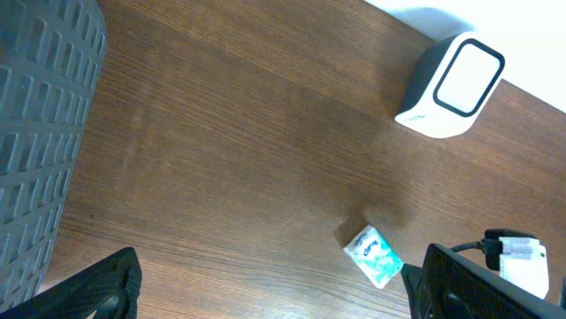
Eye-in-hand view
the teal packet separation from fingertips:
0.337 m
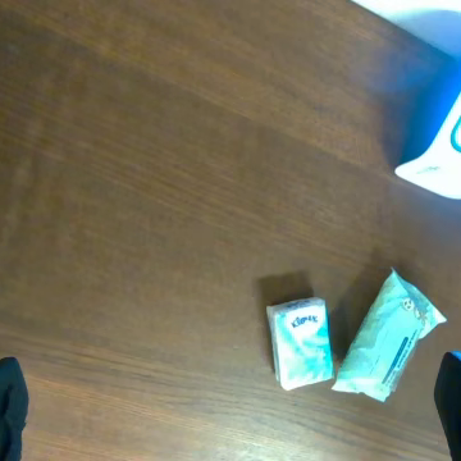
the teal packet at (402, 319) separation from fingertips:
0.349 m
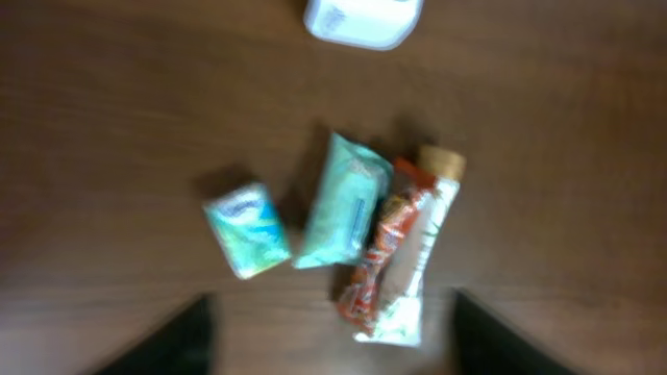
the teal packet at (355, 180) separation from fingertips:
0.228 m
